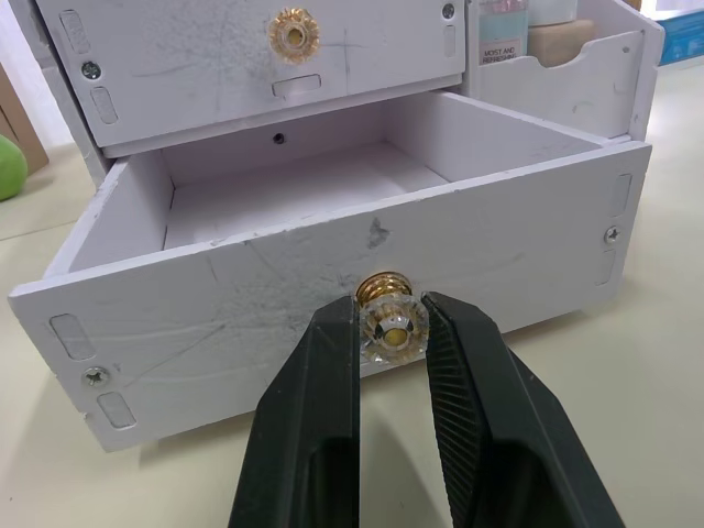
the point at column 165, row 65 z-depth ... 14.7 centimetres
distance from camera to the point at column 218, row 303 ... 9.4 centimetres
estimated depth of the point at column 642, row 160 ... 10.6 centimetres
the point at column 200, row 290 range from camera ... 9.2 centimetres
